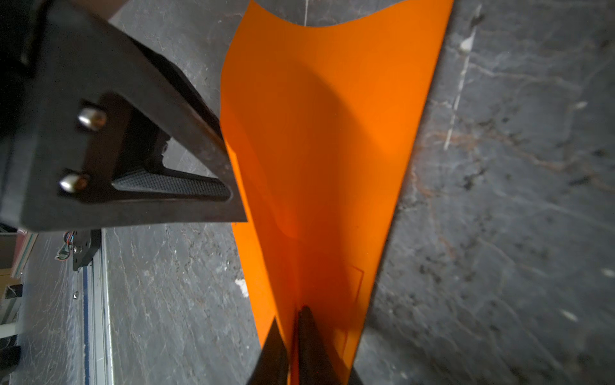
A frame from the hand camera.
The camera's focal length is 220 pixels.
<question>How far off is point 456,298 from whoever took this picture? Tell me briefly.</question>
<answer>6.9 centimeters or so.</answer>
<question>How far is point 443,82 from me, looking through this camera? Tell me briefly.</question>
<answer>Depth: 7.9 centimeters.</answer>
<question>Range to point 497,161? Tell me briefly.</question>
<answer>6.8 centimeters from the camera.</answer>
